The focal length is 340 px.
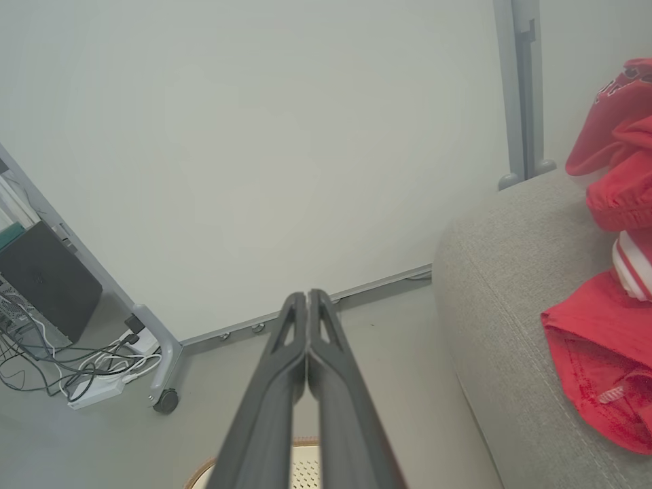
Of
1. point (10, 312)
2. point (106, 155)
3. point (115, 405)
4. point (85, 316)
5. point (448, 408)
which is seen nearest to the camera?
point (448, 408)

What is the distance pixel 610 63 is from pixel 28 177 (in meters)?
1.17

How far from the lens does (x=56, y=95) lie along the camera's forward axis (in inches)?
23.85

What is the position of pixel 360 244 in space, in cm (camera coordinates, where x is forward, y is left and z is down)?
(80.1, -8.1, 0.1)

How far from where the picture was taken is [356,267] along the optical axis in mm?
833

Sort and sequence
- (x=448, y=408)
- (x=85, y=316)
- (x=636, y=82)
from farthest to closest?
(x=85, y=316), (x=448, y=408), (x=636, y=82)

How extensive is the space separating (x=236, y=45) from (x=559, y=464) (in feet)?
2.29

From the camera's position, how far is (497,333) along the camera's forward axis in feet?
1.05

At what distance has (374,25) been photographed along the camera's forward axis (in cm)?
59.5

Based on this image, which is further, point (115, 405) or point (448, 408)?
point (115, 405)

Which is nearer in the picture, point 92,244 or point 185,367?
point 92,244

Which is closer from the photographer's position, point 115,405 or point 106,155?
point 106,155

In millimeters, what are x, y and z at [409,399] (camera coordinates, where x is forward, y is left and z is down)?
(636, -162, 303)

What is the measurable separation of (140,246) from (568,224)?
2.647ft

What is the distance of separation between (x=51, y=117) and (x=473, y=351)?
0.83 m

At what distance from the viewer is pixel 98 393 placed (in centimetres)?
95.4

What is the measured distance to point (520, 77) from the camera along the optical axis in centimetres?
65.0

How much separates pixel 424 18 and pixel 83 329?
1731 millimetres

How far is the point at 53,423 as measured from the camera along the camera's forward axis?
3.057ft

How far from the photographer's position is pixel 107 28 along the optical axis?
56.5 centimetres

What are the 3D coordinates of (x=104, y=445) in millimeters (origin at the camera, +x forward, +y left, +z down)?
(789, 587, 532)

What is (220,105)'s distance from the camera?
25.08 inches

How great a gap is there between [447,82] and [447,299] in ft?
1.39
